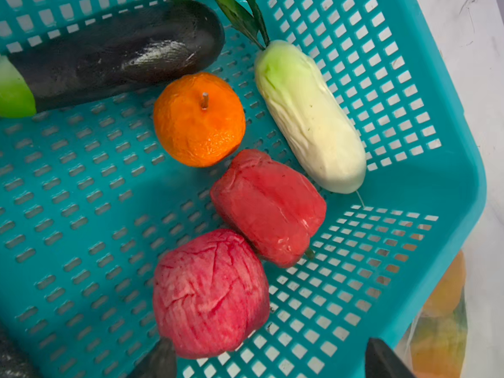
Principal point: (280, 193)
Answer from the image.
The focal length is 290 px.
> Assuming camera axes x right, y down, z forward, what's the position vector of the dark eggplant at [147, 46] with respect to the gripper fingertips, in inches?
(-3.0, -5.2, 3.1)
